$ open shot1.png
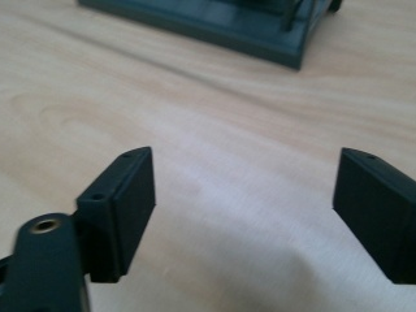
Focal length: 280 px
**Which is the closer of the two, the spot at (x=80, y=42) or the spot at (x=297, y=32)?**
the spot at (x=297, y=32)

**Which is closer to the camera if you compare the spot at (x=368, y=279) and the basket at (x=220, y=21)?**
the spot at (x=368, y=279)

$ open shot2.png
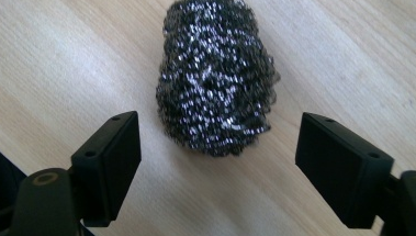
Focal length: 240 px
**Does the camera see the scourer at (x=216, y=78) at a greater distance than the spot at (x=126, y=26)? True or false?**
false

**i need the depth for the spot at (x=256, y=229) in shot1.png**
around 130 millimetres

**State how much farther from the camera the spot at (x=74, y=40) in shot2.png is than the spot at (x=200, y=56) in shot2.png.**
around 45 millimetres

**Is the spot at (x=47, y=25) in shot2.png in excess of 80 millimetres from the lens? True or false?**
true

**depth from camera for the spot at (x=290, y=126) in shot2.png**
around 134 millimetres

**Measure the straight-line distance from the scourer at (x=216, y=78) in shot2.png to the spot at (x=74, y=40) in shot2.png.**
around 94 millimetres

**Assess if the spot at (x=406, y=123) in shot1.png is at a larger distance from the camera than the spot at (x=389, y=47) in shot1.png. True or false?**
false

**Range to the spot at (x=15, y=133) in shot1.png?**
around 182 millimetres

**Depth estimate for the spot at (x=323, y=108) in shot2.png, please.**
around 132 millimetres

